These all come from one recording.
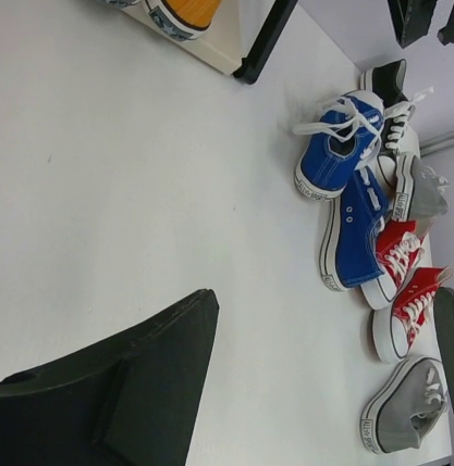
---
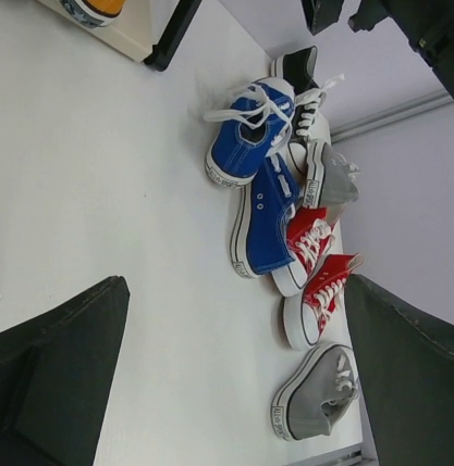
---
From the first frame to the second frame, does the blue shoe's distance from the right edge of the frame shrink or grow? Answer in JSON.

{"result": "grow"}

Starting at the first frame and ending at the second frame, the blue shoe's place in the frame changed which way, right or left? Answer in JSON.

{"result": "left"}

